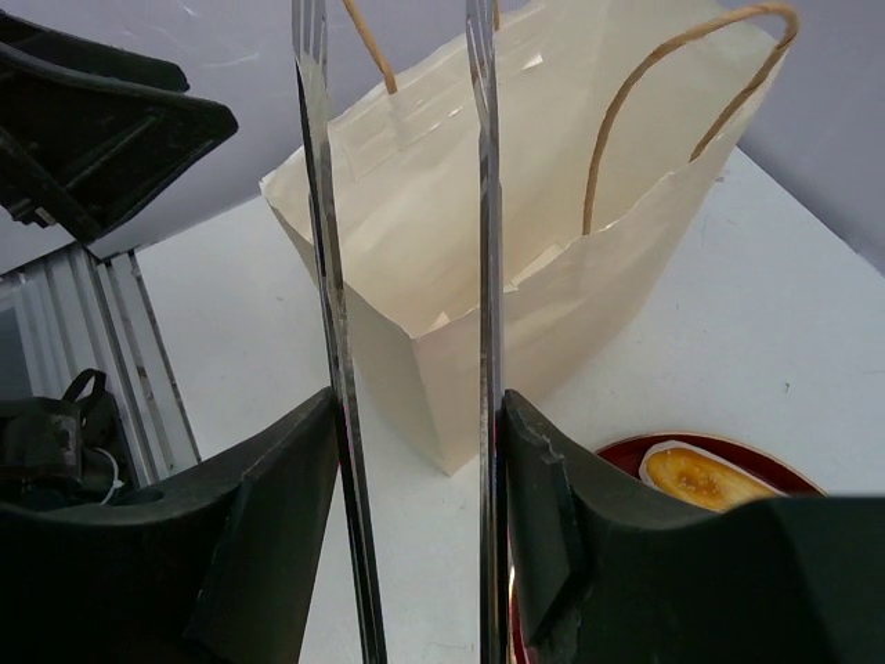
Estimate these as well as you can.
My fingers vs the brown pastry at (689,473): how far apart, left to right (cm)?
right 21
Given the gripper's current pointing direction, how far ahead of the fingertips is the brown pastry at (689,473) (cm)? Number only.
12
